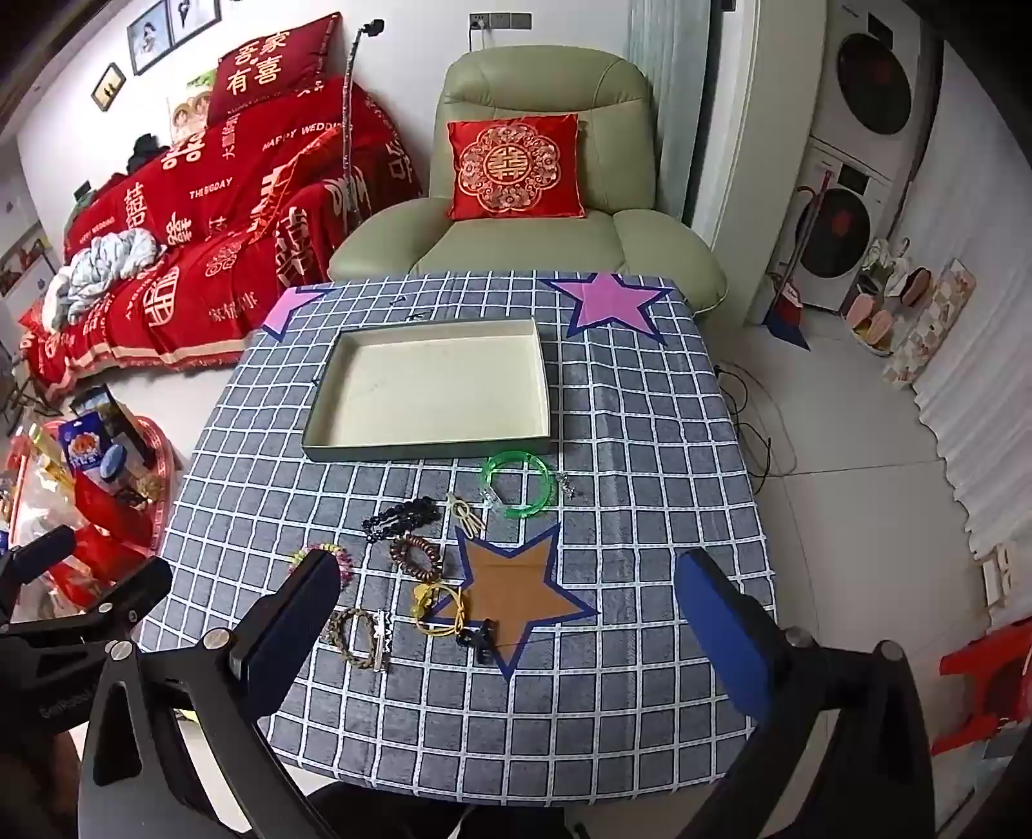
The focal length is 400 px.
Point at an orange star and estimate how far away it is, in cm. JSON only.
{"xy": [510, 590], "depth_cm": 36.2}
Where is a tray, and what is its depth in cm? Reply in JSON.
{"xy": [453, 388], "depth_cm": 50.5}
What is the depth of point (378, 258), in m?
0.864
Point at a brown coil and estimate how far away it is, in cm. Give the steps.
Pixel: (399, 548)
Edges: (391, 542), (442, 570)
Size in the image = √((442 - 391)² + (570 - 542)²) = 58 px
Actual size ≈ 5.8 cm
Distance = focal length · actual size / size in the image = 400 · 5.8 / 58 = 40.0 cm
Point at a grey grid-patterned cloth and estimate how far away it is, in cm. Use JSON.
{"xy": [611, 706], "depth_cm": 29.1}
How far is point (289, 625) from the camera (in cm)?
7.9
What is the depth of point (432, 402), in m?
0.493
